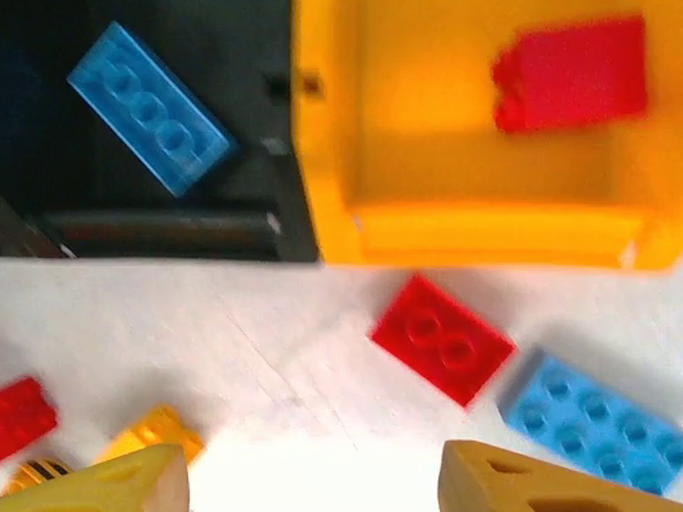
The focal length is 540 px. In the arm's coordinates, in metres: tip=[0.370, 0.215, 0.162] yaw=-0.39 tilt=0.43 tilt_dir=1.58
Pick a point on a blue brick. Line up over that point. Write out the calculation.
Blue brick: pixel (121, 78)
Going straight down, the gripper lands at: (369, 328)
Offset right in the picture ≈ -0.096 m
Offset up in the picture ≈ 0.105 m
Picture right, in the arm's axes = (cos(yaw), sin(yaw)) = (cos(-0.39), sin(-0.39)) = (0.925, -0.380)
Picture up, in the arm's axes = (-sin(yaw), cos(yaw)) = (0.380, 0.925)
Move = offset right * picture right + offset up * picture up = -0.096 * (0.925, -0.380) + 0.105 * (0.380, 0.925) = (-0.049, 0.134) m
Target = tip + move = (0.370, 0.215) + (-0.049, 0.134) = (0.321, 0.349) m
Distance to move = sqrt((-0.049)^2 + 0.134^2) = 0.143 m
Lined up before the move (within 0.02 m)? 0.143 >= 0.02, so no
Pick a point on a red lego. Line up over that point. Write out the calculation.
Red lego: pixel (426, 328)
Going straight down, the gripper lands at: (369, 328)
Offset right in the picture ≈ 0.023 m
Offset up in the picture ≈ 0.004 m
Picture right, in the arm's axes = (cos(yaw), sin(yaw)) = (cos(-0.39), sin(-0.39)) = (0.925, -0.380)
Picture up, in the arm's axes = (-sin(yaw), cos(yaw)) = (0.380, 0.925)
Move = offset right * picture right + offset up * picture up = 0.023 * (0.925, -0.380) + 0.004 * (0.380, 0.925) = (0.023, -0.005) m
Target = tip + move = (0.370, 0.215) + (0.023, -0.005) = (0.393, 0.210) m
Distance to move = sqrt(0.023^2 + (-0.005)^2) = 0.024 m
Lined up before the move (within 0.02 m)? 0.024 >= 0.02, so no
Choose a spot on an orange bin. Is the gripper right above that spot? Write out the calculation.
Orange bin: pixel (414, 181)
Going straight down, the gripper lands at: (369, 328)
Offset right in the picture ≈ 0.019 m
Offset up in the picture ≈ 0.062 m
Picture right, in the arm's axes = (cos(yaw), sin(yaw)) = (cos(-0.39), sin(-0.39)) = (0.925, -0.380)
Picture up, in the arm's axes = (-sin(yaw), cos(yaw)) = (0.380, 0.925)
Move = offset right * picture right + offset up * picture up = 0.019 * (0.925, -0.380) + 0.062 * (0.380, 0.925) = (0.041, 0.050) m
Target = tip + move = (0.370, 0.215) + (0.041, 0.050) = (0.411, 0.265) m
Distance to move = sqrt(0.041^2 + 0.050^2) = 0.065 m
Lined up (within 0.02 m)? 0.065 >= 0.02, so no
